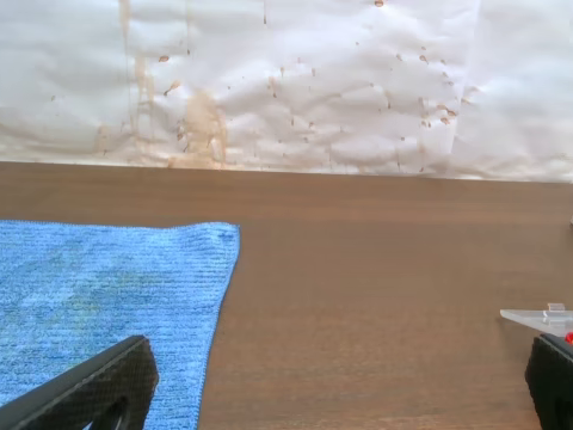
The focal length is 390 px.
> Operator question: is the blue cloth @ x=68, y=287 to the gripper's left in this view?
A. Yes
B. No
A
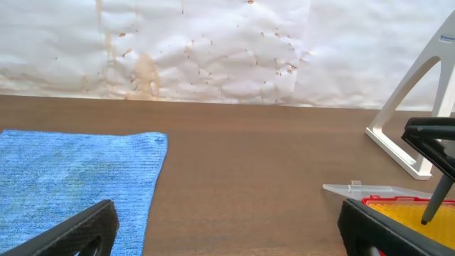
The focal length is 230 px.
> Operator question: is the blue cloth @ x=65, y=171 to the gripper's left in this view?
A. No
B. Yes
B
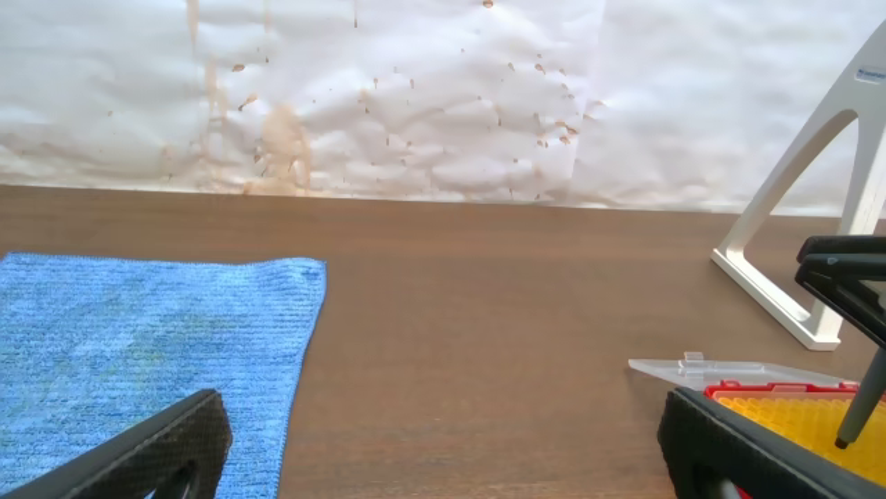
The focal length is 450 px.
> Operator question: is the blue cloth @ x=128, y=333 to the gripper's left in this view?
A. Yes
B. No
A
